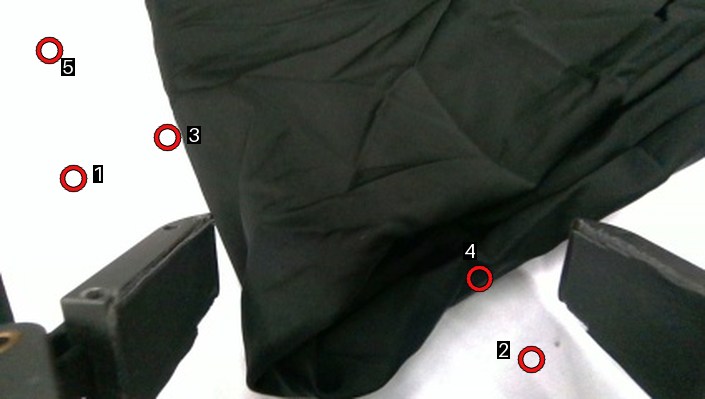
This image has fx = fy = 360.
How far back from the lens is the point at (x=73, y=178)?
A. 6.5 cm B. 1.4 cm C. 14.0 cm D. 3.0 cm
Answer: C
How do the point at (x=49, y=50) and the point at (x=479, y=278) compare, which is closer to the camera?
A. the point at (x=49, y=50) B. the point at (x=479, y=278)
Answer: B
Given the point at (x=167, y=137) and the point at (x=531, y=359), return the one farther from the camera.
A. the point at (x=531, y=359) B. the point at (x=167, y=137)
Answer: B
